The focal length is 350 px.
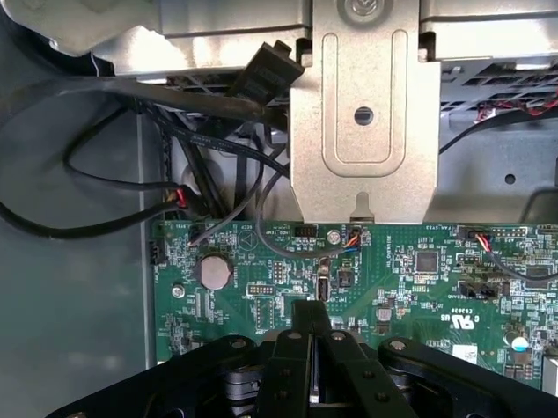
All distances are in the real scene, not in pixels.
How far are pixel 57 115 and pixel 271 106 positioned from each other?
87 millimetres

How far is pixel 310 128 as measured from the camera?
11.5 cm

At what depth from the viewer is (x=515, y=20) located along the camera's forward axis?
0.356 feet

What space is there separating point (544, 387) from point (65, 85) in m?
0.263

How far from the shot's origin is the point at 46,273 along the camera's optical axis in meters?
0.132

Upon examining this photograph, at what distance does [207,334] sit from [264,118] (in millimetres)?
146

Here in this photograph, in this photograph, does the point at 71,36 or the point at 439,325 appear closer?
the point at 71,36

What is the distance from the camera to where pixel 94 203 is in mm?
162

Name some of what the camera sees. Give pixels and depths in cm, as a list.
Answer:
- motherboard (412, 279): 19.4 cm
- metal bracket (363, 113): 11.3 cm

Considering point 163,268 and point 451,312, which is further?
point 163,268

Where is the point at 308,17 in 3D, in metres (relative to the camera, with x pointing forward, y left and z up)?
(0.114, -0.010, 0.063)

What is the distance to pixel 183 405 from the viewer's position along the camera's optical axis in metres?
0.085

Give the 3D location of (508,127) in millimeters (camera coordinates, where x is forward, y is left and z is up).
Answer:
(194, -129, 46)

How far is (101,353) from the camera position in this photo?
0.168 metres

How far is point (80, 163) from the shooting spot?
0.153 meters

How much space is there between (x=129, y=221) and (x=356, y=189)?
10.4cm

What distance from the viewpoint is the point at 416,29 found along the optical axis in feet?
0.361

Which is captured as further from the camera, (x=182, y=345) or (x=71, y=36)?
(x=182, y=345)
